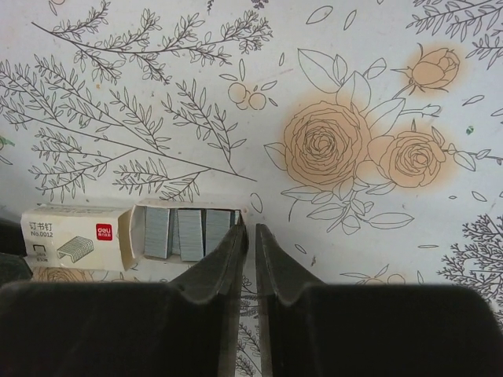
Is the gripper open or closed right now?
The gripper's fingers are nearly closed, with just a narrow gap between them.

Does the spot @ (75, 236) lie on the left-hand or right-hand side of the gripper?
left

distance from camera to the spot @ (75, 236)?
15.5 centimetres

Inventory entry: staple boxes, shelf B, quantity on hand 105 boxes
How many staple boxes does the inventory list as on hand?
105 boxes

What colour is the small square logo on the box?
The small square logo is red.

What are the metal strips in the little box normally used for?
Fastening sheets of paper together

